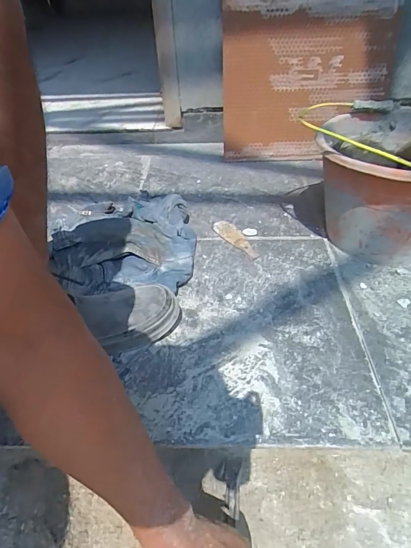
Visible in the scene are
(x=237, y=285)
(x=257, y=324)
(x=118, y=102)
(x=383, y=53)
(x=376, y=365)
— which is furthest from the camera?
(x=118, y=102)

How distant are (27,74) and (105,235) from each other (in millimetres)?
352

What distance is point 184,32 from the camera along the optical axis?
83.8cm

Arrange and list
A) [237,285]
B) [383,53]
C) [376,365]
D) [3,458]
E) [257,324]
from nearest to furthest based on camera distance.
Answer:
1. [3,458]
2. [376,365]
3. [257,324]
4. [237,285]
5. [383,53]

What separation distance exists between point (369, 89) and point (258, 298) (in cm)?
65.0

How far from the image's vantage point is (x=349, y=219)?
599 mm

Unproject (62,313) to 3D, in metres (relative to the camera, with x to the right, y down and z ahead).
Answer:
(-0.107, 0.030, 0.271)

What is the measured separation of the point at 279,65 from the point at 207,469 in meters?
0.866

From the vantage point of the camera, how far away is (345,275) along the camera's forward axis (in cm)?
62.0

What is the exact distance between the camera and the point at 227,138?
1023 mm

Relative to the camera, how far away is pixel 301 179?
0.861m

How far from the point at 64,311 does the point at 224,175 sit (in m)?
0.698

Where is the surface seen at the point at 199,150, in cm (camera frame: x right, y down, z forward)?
(-1.7, -35.6, 102.8)

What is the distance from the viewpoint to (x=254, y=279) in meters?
0.617

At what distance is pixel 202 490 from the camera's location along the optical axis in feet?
1.553

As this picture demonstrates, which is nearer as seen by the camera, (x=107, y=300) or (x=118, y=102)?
(x=107, y=300)

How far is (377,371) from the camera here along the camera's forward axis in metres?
0.480

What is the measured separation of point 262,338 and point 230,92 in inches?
27.52

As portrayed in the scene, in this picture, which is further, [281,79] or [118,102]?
[118,102]

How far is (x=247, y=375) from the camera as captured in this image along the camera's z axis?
48.2 cm

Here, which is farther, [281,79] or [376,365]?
[281,79]

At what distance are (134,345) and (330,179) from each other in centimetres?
40.4

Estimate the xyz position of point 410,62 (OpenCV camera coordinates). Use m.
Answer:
(0.523, -0.539, 0.896)
